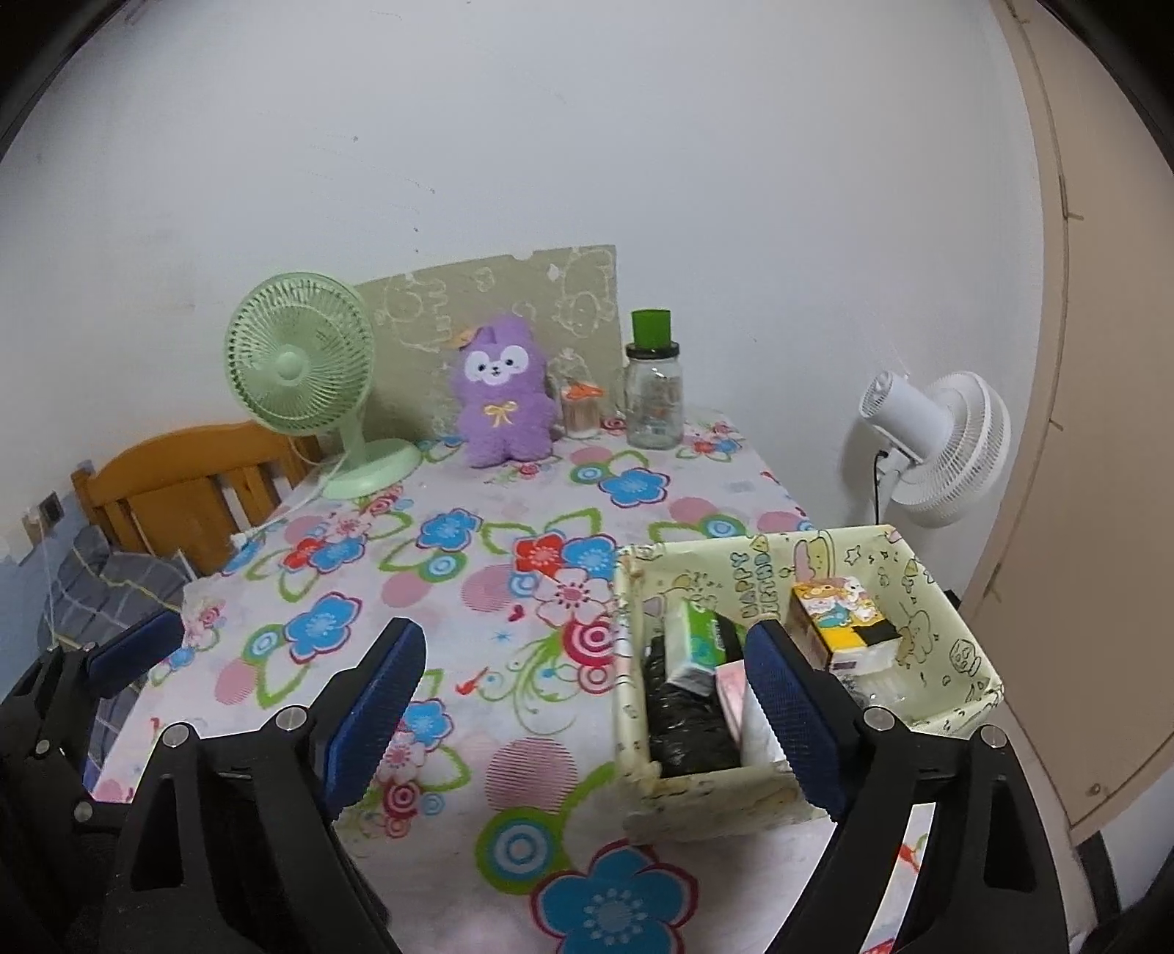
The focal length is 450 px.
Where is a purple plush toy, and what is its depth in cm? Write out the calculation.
Pixel: (499, 376)
Edges: (457, 396), (545, 384)
Apparent size = sqrt((545 - 457)^2 + (396 - 384)^2) = 89 px
Actual size ≈ 12.7 cm
Depth = focal length * actual size / apparent size = 450 * 12.7 / 89 = 64.2 cm
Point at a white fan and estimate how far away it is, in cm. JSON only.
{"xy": [947, 435], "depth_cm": 56.5}
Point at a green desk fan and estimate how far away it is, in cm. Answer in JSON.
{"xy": [299, 339], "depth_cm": 43.7}
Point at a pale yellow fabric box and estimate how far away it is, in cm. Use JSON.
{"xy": [743, 577], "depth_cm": 27.6}
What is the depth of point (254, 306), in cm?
40.5
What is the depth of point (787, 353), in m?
0.705
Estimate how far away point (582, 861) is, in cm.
19.3
